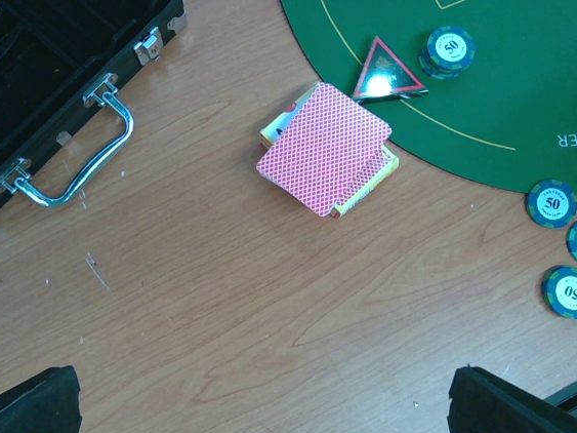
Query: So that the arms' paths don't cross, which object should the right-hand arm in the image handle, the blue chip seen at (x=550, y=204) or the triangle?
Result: the blue chip
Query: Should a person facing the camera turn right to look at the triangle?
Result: no
